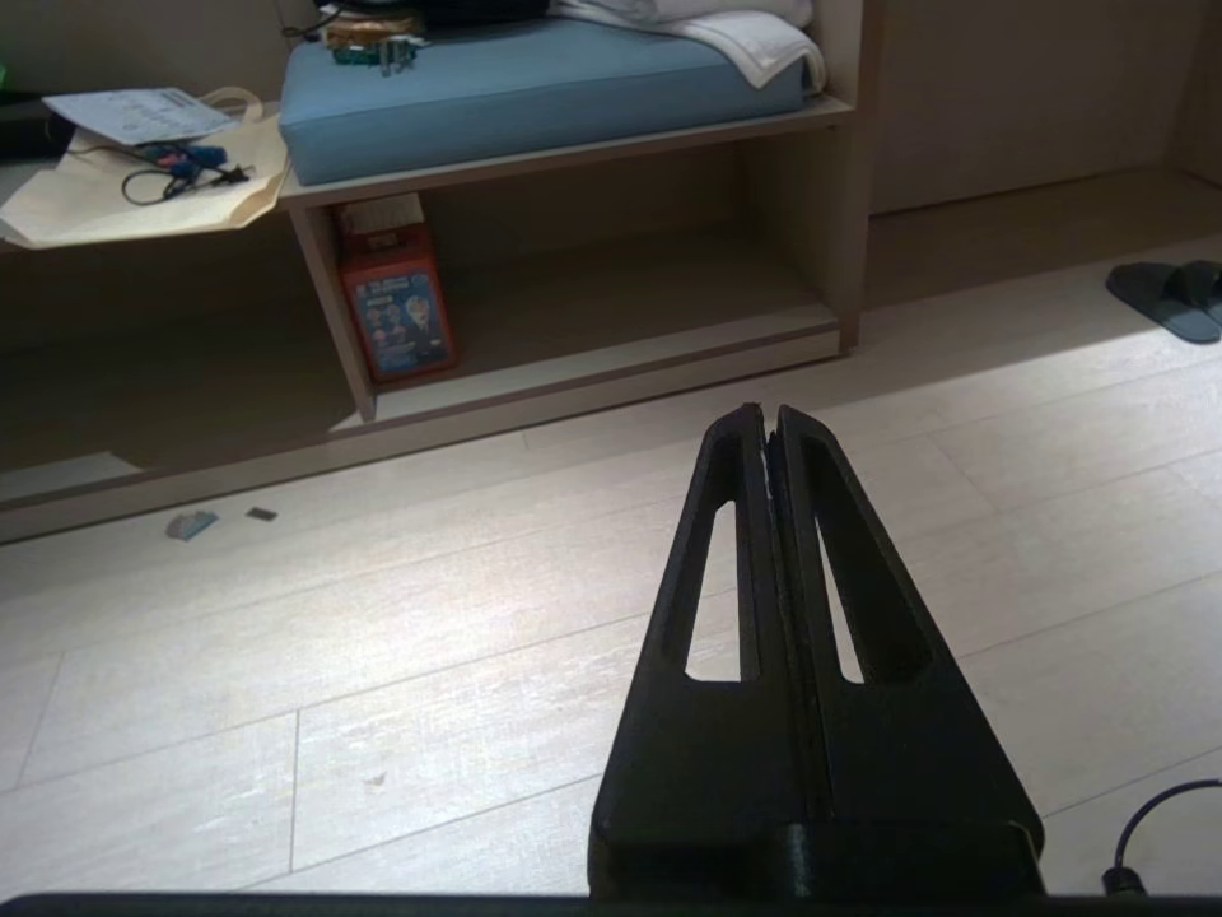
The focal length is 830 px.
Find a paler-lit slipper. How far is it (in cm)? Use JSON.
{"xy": [1147, 284], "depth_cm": 157.3}
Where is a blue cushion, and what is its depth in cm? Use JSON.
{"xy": [542, 84], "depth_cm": 108.0}
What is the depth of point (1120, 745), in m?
0.852
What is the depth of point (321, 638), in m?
1.013
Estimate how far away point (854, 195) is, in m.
1.300
